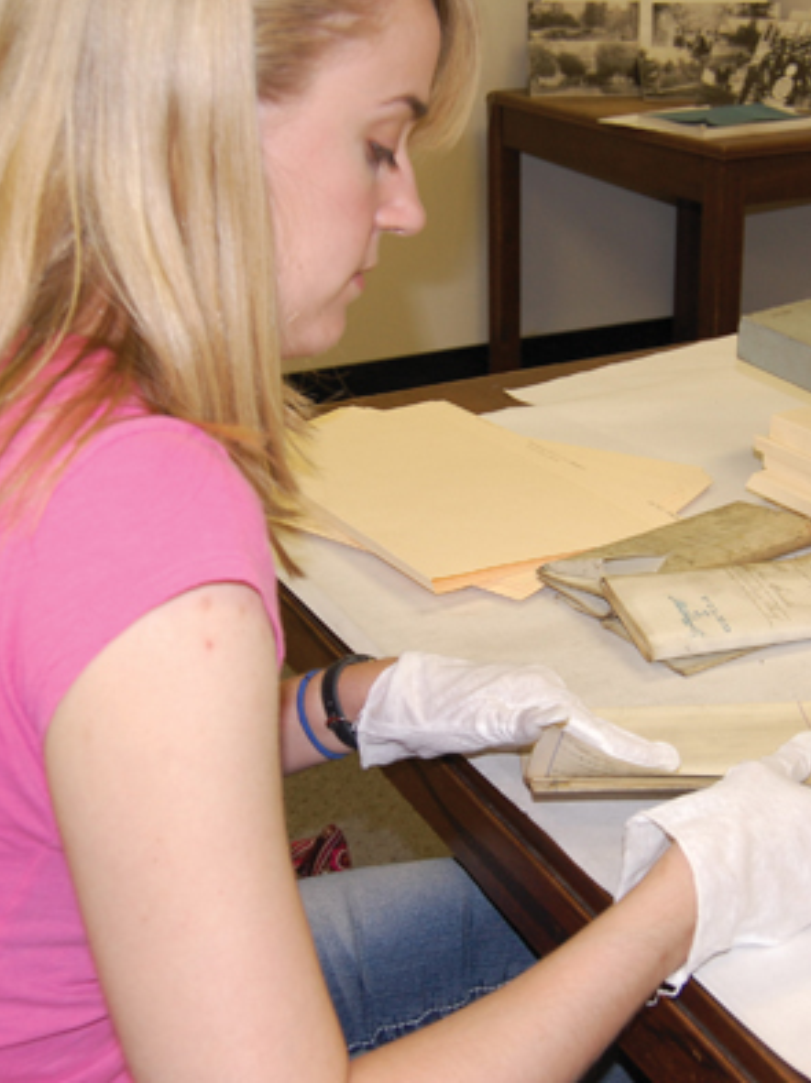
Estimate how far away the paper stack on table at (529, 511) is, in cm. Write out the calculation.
Edges: (309, 422), (672, 519)
Physical size: about 30.7 cm
Size in pixels = sqrt((672 - 309)^2 + (519 - 422)^2) = 376 px
Focal length: about 1350 px
Depth = focal length * physical size / size in pixels = 1350 * 30.7 / 376 = 110.2 cm
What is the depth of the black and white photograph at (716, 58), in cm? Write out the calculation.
Edges: (652, 15), (776, 15)
Physical size: about 27.1 cm
Size in pixels = 776 - 652 = 124 px
Depth = focal length * physical size / size in pixels = 1350 * 27.1 / 124 = 295.0 cm
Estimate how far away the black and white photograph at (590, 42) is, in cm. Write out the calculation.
Edges: (527, 48), (640, 48)
Physical size: about 25.1 cm
Size in pixels = 640 - 527 = 113 px
Depth = focal length * physical size / size in pixels = 1350 * 25.1 / 113 = 299.9 cm
